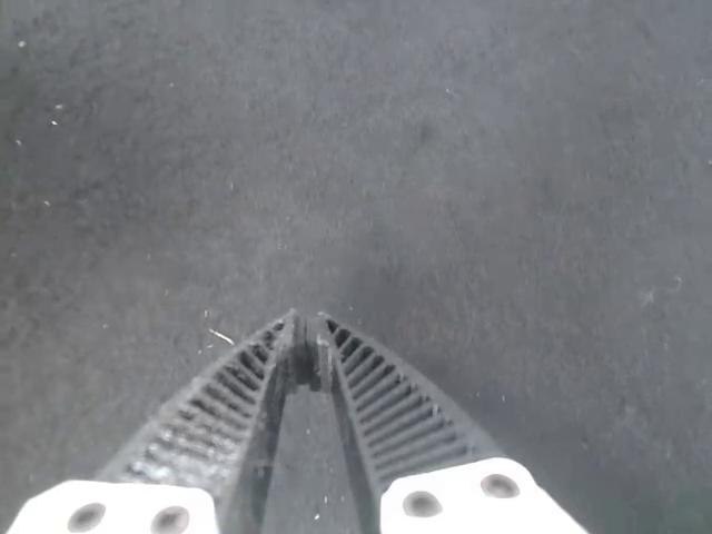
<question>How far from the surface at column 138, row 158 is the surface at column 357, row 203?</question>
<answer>3.0 in</answer>
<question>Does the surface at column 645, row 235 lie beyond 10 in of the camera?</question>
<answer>No</answer>
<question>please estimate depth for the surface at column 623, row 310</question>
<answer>6.2 in</answer>
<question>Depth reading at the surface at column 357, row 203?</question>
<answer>6.6 in</answer>
